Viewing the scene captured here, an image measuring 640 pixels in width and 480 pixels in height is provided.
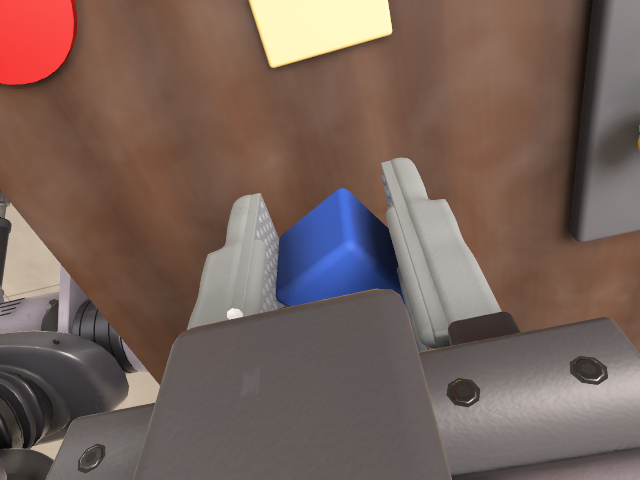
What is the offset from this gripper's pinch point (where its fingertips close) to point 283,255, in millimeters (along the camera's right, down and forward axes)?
(-16, 16, -8)

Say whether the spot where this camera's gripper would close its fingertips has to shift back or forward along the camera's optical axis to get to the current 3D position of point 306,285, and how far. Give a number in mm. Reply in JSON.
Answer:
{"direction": "back", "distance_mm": 25}

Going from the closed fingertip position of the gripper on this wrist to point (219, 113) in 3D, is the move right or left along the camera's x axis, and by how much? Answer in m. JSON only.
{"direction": "left", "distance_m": 0.055}

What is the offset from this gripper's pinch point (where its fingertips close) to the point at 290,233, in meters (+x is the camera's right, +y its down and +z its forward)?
(-0.014, 0.008, -0.002)

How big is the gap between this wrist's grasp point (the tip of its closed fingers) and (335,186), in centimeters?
10.1

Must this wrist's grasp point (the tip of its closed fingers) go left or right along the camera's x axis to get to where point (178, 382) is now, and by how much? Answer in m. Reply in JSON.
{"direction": "left", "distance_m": 0.020}

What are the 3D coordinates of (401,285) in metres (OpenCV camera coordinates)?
(0.025, 0.014, 0.133)

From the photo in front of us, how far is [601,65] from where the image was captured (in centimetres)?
20.7

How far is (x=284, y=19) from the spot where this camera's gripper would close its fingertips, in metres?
0.100

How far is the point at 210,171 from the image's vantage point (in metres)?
0.248

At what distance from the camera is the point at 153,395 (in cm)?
118.3

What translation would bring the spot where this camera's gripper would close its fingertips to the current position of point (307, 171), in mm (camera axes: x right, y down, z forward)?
(-10, -28, 92)

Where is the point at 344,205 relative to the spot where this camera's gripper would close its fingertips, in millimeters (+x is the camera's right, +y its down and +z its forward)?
(5, 0, -16)

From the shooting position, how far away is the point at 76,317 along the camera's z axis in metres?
0.622

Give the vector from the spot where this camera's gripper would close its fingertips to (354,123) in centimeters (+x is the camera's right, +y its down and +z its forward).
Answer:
(1.5, -5.1, 7.6)

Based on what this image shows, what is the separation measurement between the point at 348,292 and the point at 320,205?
34 mm

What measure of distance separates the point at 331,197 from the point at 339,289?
1.31 inches

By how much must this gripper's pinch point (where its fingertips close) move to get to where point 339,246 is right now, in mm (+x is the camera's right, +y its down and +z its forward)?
(2, 13, -30)

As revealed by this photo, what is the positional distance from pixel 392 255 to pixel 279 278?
0.038 meters

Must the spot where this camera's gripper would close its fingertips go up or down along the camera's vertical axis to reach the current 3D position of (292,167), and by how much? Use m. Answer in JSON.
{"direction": "up", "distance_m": 0.030}
